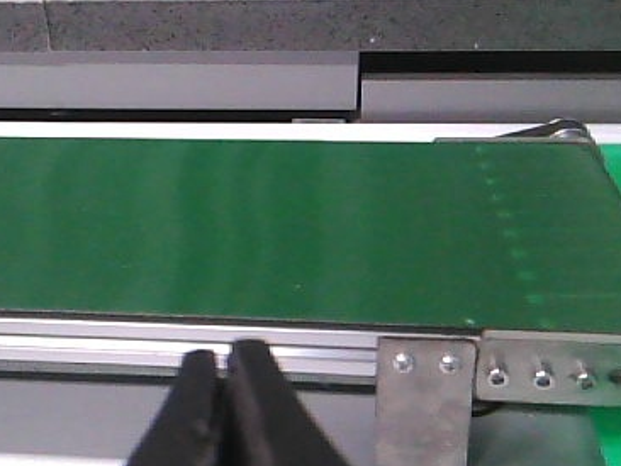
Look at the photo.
For alignment with the metal bracket, the direction of travel is right.
Projected onto the approach axis, the distance from the fingertips to the metal bracket comes to 14.3 cm.
